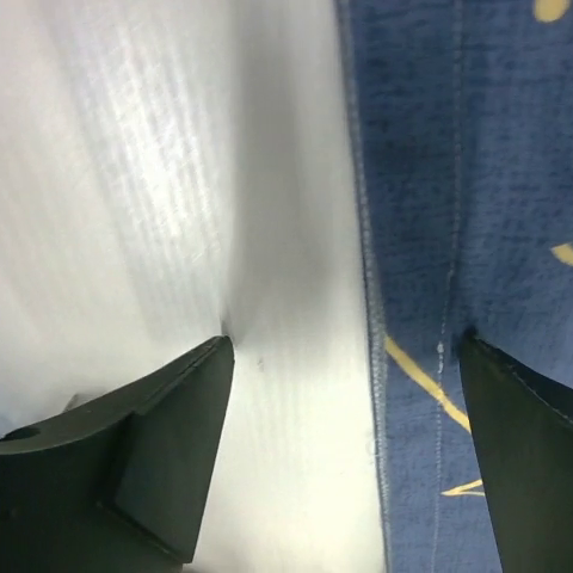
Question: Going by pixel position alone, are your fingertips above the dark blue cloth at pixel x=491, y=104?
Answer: no

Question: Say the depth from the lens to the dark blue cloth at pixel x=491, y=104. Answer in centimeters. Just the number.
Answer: 10.4

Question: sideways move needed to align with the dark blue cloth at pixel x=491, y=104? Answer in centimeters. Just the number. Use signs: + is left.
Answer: -3.3

